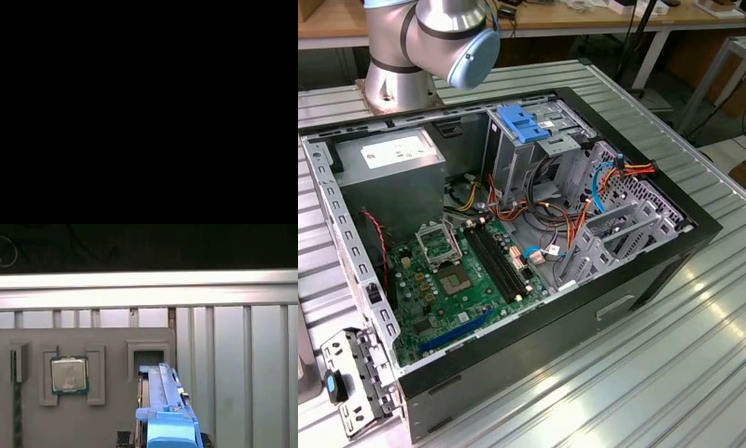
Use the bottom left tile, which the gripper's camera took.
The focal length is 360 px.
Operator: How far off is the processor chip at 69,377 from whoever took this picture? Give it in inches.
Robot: about 13.7 in
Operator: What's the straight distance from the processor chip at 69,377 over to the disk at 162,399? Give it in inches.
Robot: about 7.8 in
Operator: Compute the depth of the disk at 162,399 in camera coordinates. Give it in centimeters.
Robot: about 16.9 cm
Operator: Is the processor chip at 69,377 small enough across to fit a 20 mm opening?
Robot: no
